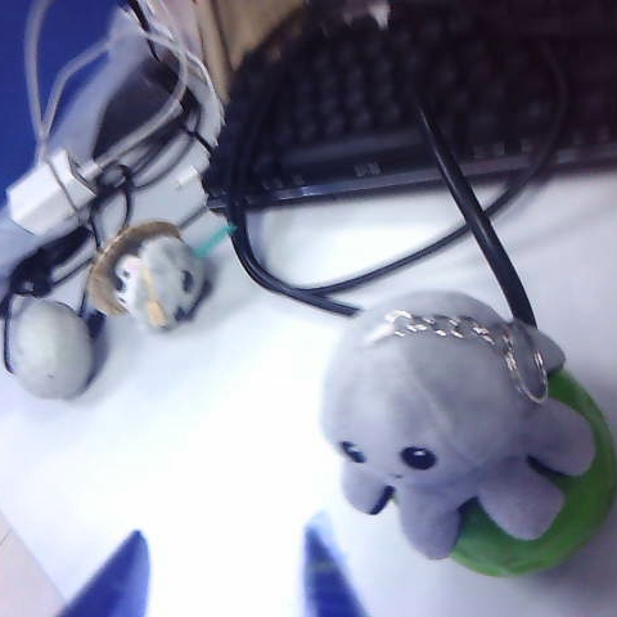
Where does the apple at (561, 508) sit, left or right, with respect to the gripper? Right.
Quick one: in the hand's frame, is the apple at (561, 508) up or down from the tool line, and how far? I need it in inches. Down 2.0 inches.
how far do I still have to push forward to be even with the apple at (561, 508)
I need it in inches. 2.0 inches.
